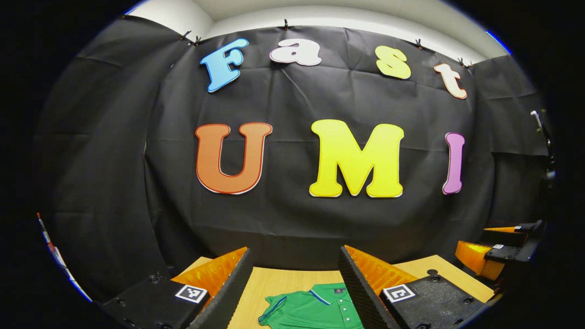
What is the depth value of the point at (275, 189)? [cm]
55.9 cm
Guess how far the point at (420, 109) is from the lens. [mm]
566 mm
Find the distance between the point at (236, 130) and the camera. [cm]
59.5 cm
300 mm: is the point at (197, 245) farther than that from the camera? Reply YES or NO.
YES
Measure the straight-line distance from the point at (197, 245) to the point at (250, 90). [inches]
28.2 in
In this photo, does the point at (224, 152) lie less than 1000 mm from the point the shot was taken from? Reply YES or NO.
YES
